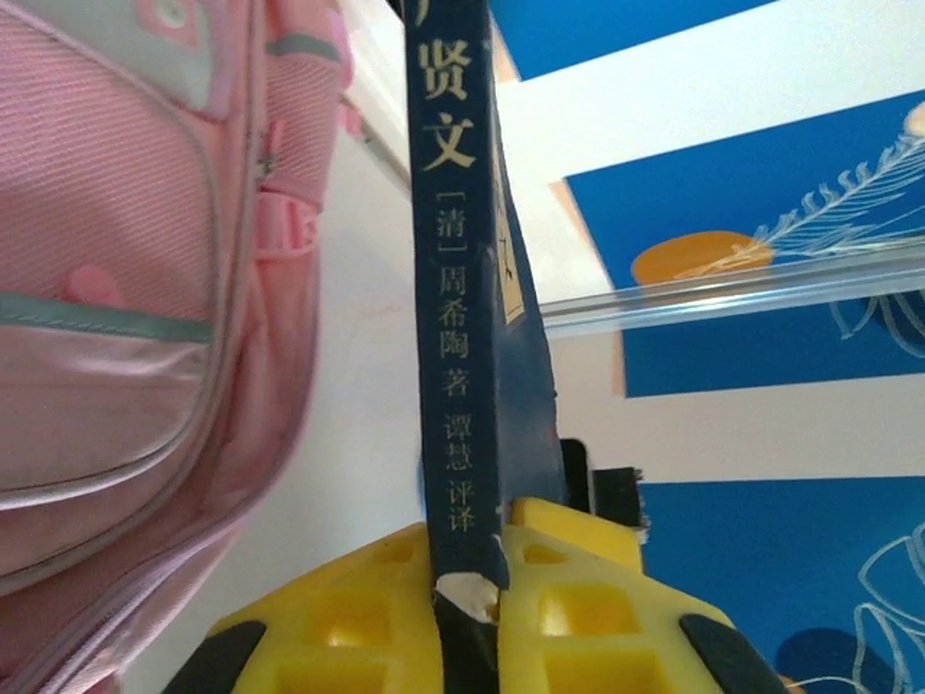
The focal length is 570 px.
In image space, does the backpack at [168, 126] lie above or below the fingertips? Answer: Above.
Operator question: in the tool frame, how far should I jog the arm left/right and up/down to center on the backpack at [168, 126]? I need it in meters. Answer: 0.120 m left, 0.050 m up.
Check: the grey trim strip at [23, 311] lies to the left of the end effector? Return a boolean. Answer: True
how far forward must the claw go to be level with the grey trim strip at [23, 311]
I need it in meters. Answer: ~0.079 m.
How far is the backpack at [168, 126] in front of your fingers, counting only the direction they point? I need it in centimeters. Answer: ~16.7 cm.
